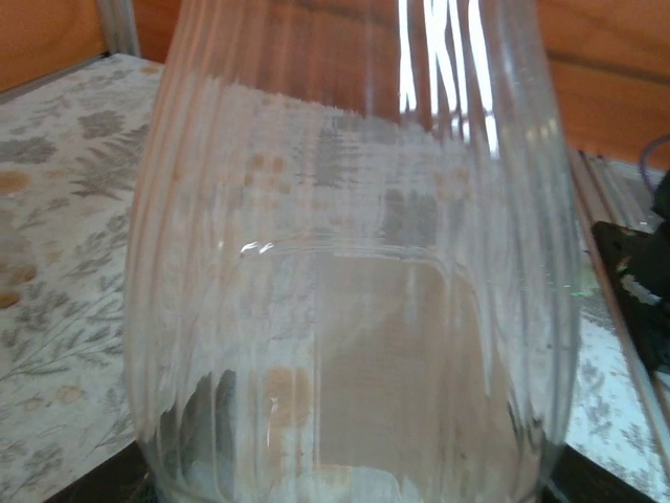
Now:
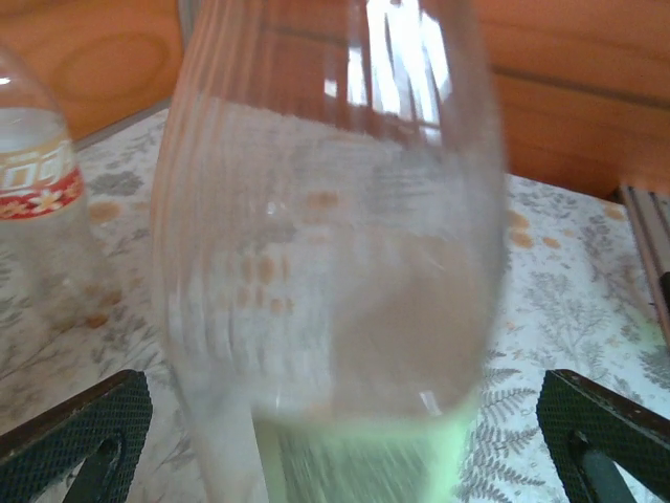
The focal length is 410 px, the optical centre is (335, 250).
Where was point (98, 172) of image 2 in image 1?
[2, 138]
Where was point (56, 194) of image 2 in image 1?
out of view
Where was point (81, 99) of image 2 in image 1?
out of view
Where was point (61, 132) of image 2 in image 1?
out of view
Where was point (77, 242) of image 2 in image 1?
out of view
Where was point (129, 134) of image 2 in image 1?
[37, 97]
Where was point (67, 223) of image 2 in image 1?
out of view
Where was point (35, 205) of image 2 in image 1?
out of view
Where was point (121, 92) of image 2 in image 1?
[23, 50]
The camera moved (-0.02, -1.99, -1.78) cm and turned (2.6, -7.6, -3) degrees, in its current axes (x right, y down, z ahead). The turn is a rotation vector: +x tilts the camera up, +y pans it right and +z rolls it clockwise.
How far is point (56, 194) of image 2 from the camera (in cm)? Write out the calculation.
In image 1: out of view, so can't triangulate
Depth by eye ≈ 24.9 cm
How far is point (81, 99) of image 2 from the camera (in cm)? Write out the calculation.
In image 1: out of view, so can't triangulate
Depth by eye ≈ 57.0 cm
